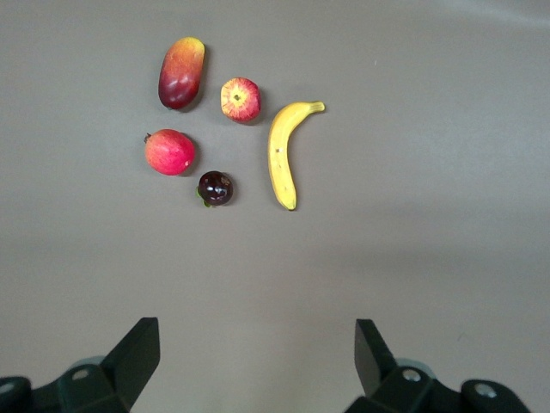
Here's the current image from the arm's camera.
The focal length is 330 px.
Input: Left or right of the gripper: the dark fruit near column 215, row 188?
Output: Left
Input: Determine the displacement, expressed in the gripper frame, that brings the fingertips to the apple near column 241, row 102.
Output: 4.8cm left, 20.0cm up, 38.5cm forward
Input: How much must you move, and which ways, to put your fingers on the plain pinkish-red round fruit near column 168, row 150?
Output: 16.8cm left, 12.6cm up, 39.0cm forward
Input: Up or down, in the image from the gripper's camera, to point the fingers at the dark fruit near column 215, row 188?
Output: Up
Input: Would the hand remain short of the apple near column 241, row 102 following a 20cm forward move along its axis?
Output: Yes
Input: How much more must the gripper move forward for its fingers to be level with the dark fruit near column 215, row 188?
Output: 40.6cm
